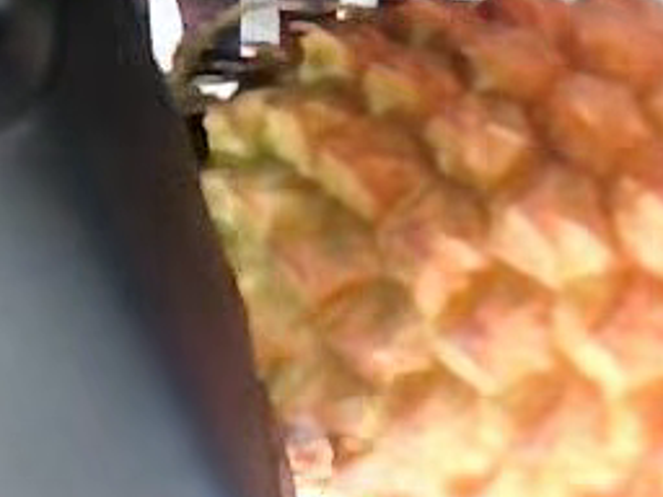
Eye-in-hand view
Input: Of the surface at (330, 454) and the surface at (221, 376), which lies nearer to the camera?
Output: surface at (221, 376)
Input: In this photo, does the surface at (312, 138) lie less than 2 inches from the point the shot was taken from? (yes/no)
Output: No
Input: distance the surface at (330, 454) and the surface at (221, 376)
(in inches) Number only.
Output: 1.4
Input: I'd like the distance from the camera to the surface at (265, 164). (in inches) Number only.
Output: 4.2
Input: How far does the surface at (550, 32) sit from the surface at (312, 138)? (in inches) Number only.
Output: 1.7
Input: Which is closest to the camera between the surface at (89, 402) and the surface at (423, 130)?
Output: surface at (89, 402)
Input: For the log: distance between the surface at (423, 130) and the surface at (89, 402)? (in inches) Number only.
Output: 2.3
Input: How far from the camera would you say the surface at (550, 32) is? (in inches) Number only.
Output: 4.7
